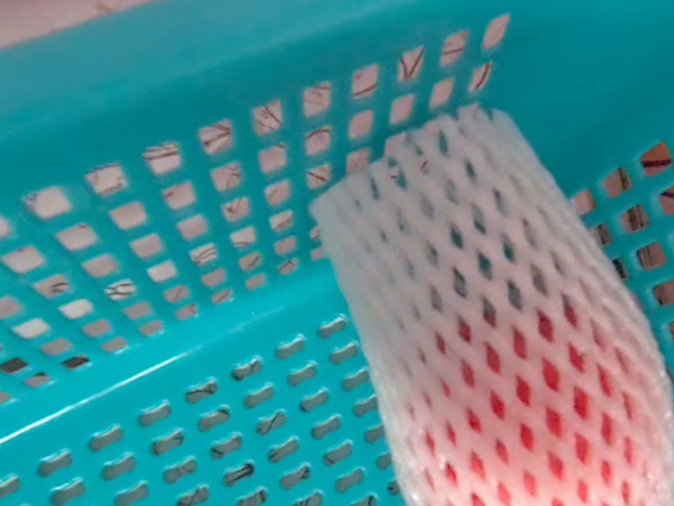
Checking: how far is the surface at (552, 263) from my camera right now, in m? 0.137 m.
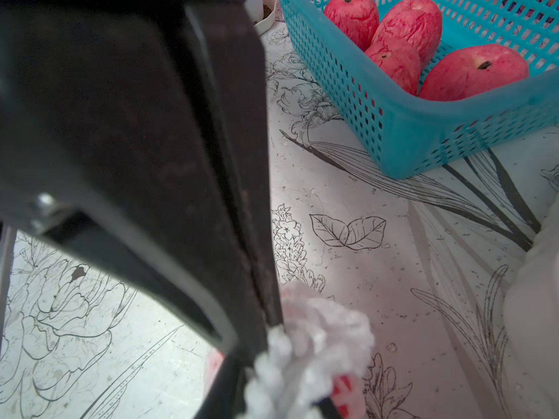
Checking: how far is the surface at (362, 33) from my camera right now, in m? 0.282 m.
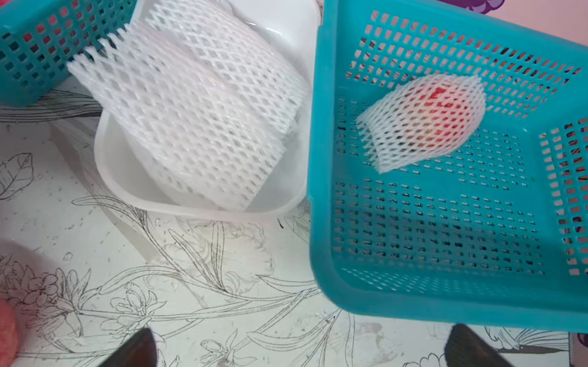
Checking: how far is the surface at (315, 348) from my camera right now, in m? 0.261 m.
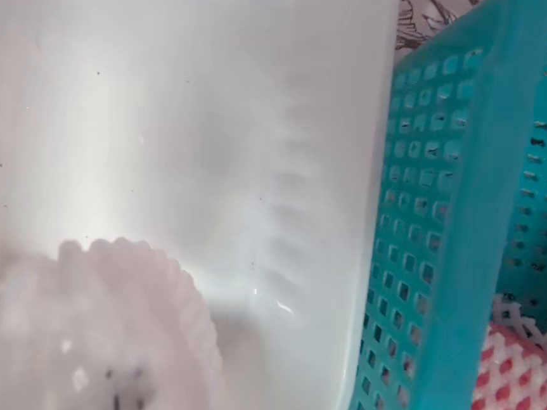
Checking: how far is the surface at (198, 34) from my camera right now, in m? 0.205 m.
